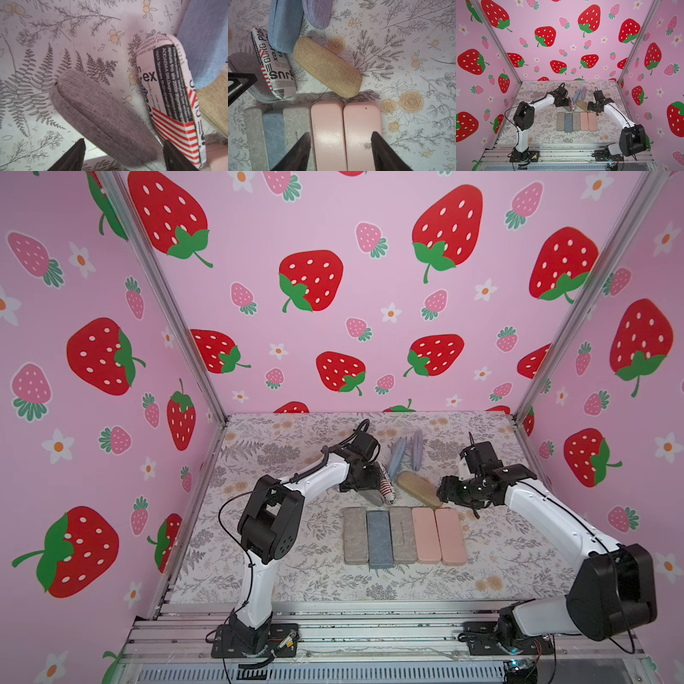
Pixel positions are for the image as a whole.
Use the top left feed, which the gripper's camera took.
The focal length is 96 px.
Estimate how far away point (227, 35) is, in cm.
9.5
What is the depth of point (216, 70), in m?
0.101
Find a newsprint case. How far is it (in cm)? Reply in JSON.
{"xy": [170, 91], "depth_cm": 9.5}
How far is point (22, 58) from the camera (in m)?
0.110
